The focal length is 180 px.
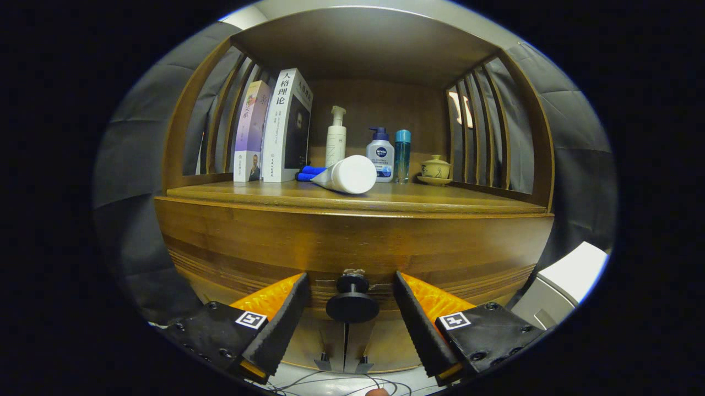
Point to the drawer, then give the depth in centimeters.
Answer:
(353, 241), 13.3 centimeters

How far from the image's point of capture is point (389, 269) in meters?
0.138

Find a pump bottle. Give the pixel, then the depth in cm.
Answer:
(336,137), 36.1 cm

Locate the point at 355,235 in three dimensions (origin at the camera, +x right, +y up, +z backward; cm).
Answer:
(-0.1, -2.6, -13.2)

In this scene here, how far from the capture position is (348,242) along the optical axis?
133 millimetres

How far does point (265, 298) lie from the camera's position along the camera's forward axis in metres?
0.091

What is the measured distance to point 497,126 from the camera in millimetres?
251

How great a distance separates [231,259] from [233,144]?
0.294 m

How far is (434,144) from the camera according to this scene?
0.455m

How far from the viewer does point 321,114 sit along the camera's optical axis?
1.438 feet

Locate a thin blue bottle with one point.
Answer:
(402,155)

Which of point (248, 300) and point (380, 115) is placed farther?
point (380, 115)

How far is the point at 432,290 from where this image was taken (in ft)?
0.342

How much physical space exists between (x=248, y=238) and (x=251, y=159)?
23.8 cm

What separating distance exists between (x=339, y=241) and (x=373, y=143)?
29.1 centimetres

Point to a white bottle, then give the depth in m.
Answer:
(381,160), 0.361 m

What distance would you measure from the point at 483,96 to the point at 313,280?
488 mm

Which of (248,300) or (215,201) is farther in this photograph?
(215,201)

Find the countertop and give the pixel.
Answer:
(419, 199)

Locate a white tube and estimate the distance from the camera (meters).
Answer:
(347, 175), 0.157 meters

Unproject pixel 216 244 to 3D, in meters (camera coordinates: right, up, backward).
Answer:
(-0.141, -0.045, -0.137)

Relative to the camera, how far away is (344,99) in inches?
16.94

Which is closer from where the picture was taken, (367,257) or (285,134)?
(367,257)
